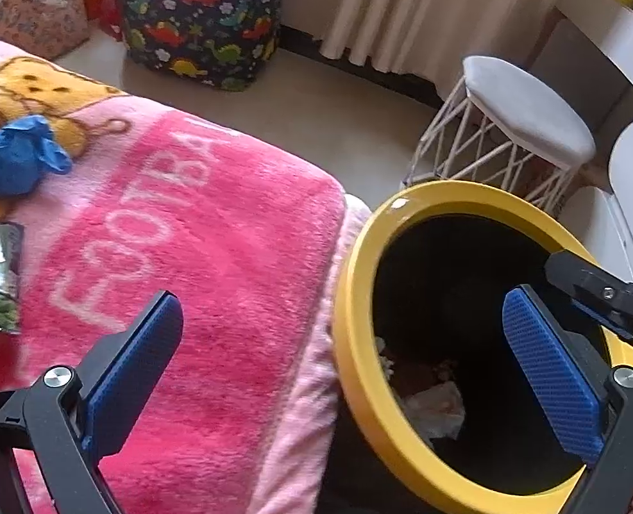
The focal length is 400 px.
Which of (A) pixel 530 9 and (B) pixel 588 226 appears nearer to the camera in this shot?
(B) pixel 588 226

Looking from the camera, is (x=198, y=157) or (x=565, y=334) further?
(x=198, y=157)

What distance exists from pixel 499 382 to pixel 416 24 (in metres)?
1.109

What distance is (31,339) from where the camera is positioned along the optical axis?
0.570 ft

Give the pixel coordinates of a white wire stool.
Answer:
(518, 127)

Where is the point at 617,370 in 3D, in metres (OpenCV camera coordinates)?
(0.065, 0.029, 0.067)

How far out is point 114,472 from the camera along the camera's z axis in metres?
0.150

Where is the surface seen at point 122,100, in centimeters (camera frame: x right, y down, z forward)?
(-16.9, -12.6, 29.0)

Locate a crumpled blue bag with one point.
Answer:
(15, 159)

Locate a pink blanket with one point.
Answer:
[223,268]

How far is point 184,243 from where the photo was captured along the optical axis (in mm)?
239

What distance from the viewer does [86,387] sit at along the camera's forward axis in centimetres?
7.3

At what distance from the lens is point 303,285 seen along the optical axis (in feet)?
0.837

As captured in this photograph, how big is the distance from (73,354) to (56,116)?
7.49 inches

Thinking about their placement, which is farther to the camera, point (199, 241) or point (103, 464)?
point (199, 241)

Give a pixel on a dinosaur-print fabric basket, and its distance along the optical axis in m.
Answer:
(210,18), 0.882 m

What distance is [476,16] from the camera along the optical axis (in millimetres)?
992

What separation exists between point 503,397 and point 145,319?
373 mm

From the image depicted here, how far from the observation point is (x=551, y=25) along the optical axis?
0.964 metres

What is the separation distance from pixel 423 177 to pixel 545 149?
48.1cm

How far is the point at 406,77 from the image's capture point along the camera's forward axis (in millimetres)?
1252
